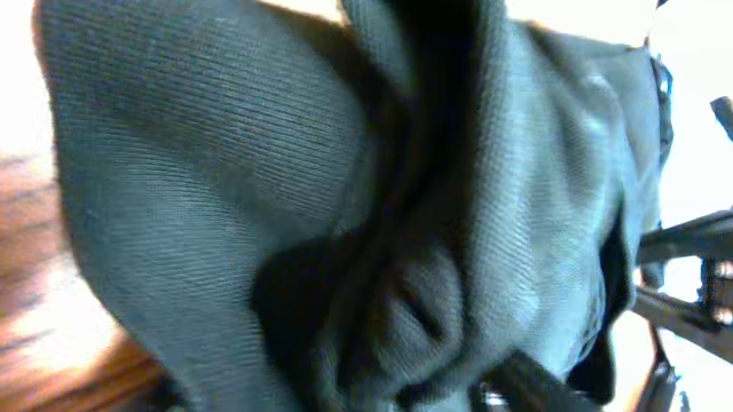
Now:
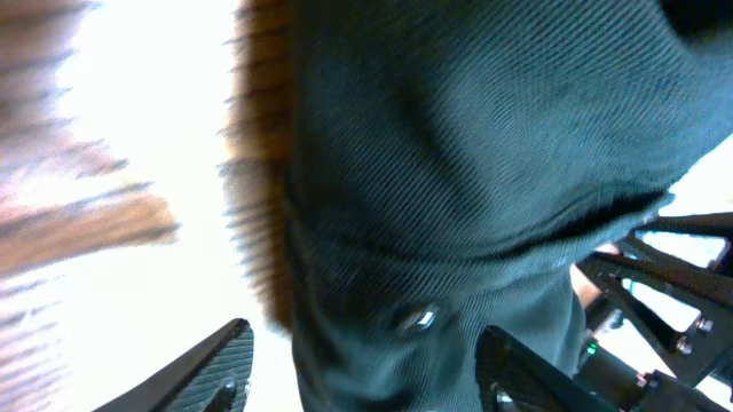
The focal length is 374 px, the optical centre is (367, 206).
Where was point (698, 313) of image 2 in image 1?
out of view
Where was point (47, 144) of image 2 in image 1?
out of view
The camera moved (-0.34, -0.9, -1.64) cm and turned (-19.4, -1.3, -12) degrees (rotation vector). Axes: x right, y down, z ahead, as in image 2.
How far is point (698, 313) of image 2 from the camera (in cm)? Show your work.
In image 1: out of view, so can't triangulate
Depth by eye: about 18.1 cm
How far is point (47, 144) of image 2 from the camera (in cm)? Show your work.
In image 1: out of view, so can't triangulate
Depth by eye: about 7.6 cm
